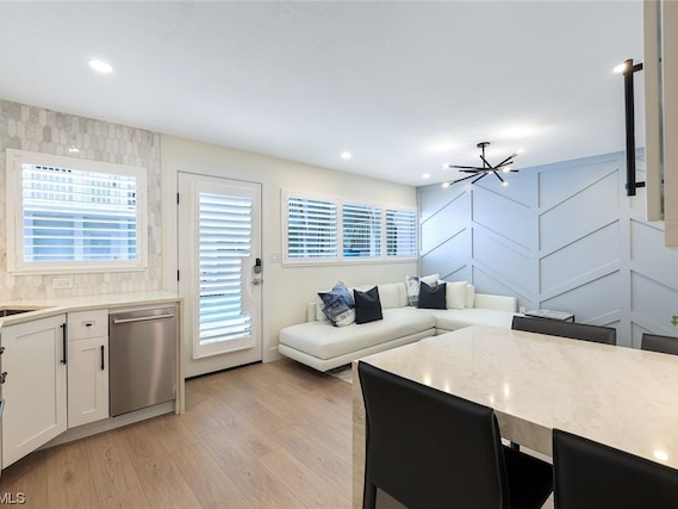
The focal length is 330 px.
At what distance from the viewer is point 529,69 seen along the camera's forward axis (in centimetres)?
220

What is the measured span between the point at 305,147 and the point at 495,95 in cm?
192

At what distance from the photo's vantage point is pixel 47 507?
5.51 ft

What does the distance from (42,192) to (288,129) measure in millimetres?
2078

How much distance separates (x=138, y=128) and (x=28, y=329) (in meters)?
1.96

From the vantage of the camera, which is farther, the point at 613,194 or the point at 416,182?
the point at 416,182

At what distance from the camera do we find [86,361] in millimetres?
2273

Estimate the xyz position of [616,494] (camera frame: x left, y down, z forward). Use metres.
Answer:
(-0.53, 0.46, 0.66)

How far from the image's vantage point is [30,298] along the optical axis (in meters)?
2.49

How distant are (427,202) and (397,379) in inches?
209

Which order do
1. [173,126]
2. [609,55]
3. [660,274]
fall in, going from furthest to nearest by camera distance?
[660,274] → [173,126] → [609,55]

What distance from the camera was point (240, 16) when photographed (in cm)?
166

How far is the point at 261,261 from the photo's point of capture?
152 inches

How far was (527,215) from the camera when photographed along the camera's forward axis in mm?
4752

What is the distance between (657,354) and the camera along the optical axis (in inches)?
57.1

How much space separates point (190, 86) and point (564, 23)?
7.48 ft

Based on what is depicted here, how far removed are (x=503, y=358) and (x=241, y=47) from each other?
6.89ft

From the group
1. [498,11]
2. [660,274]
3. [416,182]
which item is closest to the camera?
[498,11]

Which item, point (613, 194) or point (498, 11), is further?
point (613, 194)

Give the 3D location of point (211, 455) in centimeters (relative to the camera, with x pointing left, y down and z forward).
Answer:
(83, 131, 214)

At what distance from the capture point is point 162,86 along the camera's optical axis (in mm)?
2294

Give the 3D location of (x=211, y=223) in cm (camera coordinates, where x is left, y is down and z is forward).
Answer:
(135, -33, 347)

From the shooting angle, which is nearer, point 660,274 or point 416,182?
point 660,274
